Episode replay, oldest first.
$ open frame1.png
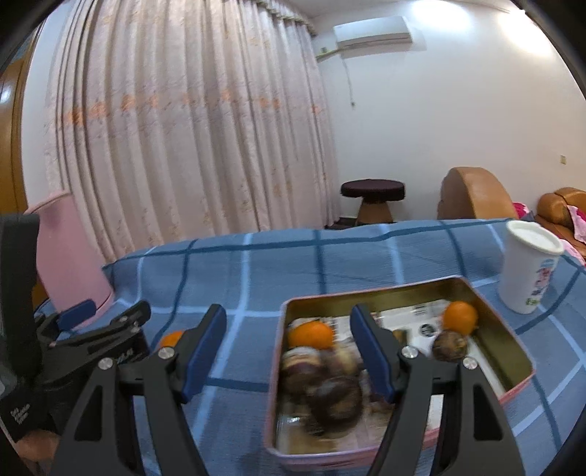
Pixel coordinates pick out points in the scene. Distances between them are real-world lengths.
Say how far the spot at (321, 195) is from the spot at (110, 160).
About 1.911 metres.
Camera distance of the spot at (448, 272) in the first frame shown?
About 0.253 metres.
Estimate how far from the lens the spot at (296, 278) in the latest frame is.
About 0.299 metres.
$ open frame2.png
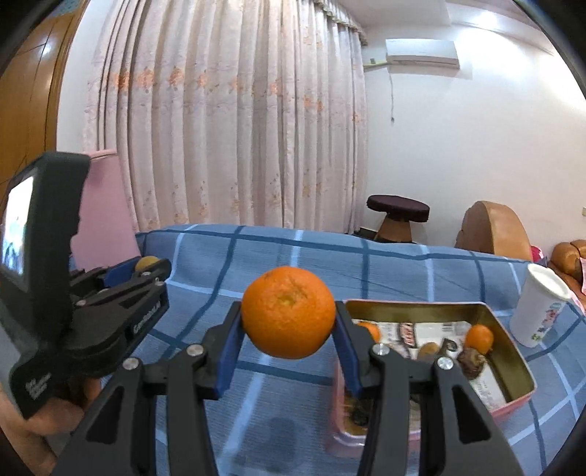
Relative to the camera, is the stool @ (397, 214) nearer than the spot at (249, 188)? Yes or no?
No.
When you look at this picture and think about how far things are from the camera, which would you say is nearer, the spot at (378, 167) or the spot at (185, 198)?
The spot at (185, 198).
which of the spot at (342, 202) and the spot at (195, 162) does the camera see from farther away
The spot at (342, 202).
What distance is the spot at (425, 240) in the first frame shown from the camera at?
About 0.279 metres.
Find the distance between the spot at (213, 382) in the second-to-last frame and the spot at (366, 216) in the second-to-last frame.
About 2.012 metres.
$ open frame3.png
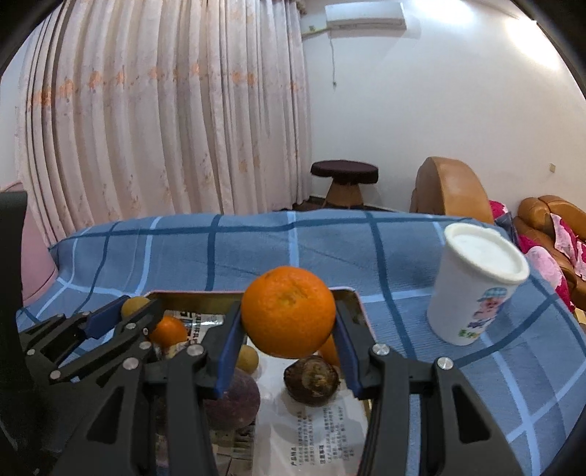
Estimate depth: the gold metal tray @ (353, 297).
About 0.181 metres.
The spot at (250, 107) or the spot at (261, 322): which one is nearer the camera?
The spot at (261, 322).
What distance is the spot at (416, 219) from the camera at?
About 0.274 metres.
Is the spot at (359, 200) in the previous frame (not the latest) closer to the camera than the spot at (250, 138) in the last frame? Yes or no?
No.
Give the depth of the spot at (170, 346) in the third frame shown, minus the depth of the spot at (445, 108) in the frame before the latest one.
-1.347 metres.
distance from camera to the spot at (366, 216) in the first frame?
About 1.968 metres.
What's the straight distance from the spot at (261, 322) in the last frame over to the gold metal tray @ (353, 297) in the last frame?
About 0.112 metres.
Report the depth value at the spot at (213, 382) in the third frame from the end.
About 0.177 metres.
